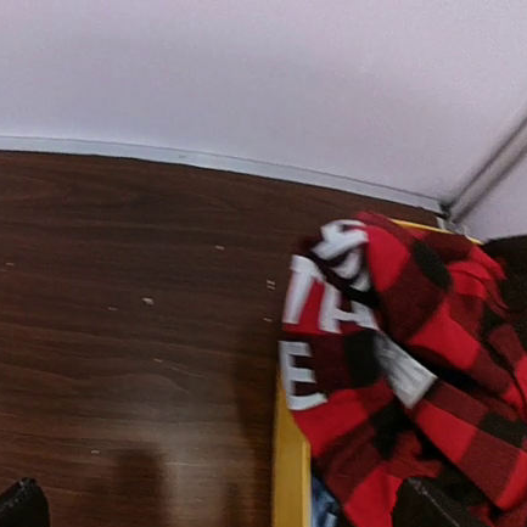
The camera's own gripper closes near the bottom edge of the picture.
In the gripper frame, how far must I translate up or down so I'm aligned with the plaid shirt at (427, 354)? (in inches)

down: 1.0 inches

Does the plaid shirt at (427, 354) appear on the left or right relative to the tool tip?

right

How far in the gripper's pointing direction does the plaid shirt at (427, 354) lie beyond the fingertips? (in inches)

about 4.3 inches

